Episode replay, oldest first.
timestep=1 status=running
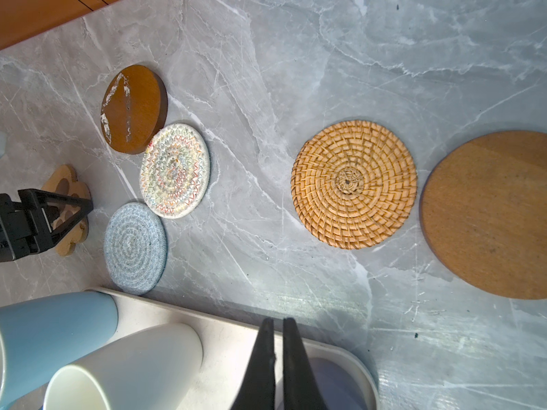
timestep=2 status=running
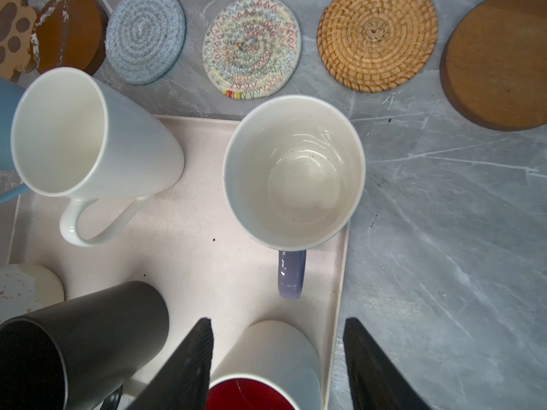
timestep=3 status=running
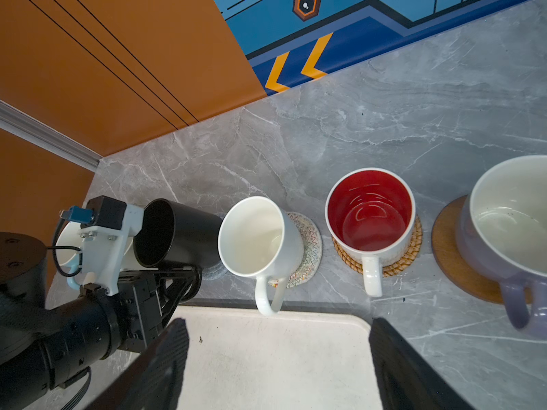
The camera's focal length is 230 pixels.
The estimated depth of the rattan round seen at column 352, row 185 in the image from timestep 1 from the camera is 20 centimeters.
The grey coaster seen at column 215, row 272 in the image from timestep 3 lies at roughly 38 centimeters from the camera.
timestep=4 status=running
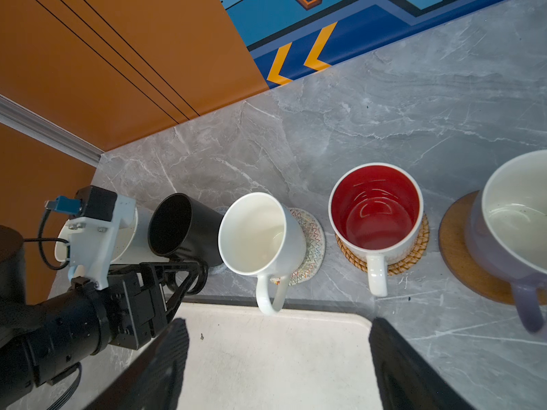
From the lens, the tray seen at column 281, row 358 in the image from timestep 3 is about 29 centimeters away.
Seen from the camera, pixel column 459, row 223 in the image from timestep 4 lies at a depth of 24 centimeters.
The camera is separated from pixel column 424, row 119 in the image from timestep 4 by 31 centimeters.
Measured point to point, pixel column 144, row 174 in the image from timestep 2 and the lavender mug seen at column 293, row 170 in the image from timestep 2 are 13 centimeters apart.
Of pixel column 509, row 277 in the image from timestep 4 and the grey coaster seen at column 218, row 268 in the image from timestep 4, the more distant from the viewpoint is the grey coaster seen at column 218, row 268 in the image from timestep 4.
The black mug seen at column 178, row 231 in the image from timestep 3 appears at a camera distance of 29 centimeters.
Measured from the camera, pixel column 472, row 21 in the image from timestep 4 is 32 centimeters away.
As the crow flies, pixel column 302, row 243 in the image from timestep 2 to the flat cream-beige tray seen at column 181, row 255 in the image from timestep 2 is 16 centimeters.
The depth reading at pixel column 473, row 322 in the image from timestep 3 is 22 centimeters.
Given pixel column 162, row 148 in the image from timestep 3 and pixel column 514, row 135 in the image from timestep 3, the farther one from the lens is pixel column 162, row 148 in the image from timestep 3.
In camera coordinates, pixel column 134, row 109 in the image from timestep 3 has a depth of 58 centimeters.
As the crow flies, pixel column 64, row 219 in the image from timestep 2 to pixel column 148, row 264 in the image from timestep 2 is 10 centimeters.
